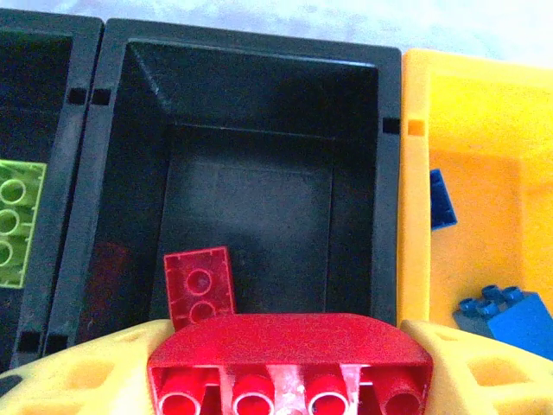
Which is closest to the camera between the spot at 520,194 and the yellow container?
The yellow container.

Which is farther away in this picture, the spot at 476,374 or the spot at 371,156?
The spot at 371,156.

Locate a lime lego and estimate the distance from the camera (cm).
17,221, 17.0 cm

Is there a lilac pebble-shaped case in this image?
No.

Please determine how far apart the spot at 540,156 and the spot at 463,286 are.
~9.1 cm.

